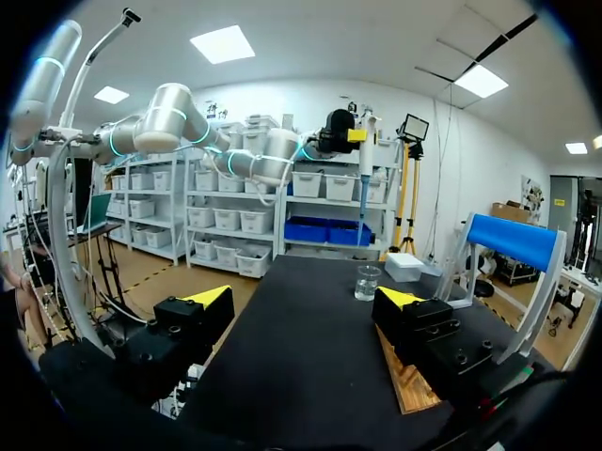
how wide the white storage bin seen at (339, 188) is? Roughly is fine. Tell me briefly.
25 cm
